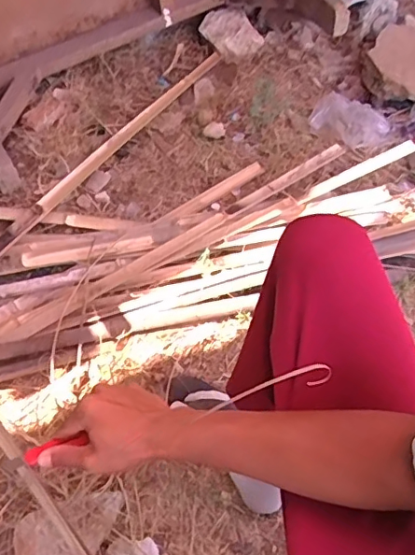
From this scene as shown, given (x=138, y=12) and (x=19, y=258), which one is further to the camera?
(x=138, y=12)

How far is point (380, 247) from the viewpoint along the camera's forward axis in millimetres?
1027

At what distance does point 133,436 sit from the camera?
504mm

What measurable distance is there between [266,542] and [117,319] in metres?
0.444

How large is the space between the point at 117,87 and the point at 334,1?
0.562 metres

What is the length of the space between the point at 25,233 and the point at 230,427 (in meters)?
0.700

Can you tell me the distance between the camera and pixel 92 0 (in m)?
1.302

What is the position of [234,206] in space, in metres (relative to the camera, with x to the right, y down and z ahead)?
(0.054, -0.141, 1.052)

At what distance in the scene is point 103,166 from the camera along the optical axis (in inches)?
47.32

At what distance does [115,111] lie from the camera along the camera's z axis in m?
1.305

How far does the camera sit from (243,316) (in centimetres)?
96.7

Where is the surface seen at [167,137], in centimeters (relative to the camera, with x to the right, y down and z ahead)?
(-9.4, -32.6, 125.9)

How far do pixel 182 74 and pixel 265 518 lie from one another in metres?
1.102

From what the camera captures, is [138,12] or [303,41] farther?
[303,41]

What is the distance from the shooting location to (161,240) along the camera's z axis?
104.1 centimetres

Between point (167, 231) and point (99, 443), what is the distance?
0.595 meters

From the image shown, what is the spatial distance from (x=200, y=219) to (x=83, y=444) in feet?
2.014

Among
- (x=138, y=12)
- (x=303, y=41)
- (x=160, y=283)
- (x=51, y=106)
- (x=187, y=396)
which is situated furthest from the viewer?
(x=303, y=41)

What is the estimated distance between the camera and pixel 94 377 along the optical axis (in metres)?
0.916

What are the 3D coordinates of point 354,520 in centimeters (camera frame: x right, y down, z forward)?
(14.0, 23.2, 49.0)

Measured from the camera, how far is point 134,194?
114.3cm

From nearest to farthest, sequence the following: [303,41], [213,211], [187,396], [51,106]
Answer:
[187,396]
[213,211]
[51,106]
[303,41]

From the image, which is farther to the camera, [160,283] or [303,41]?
[303,41]
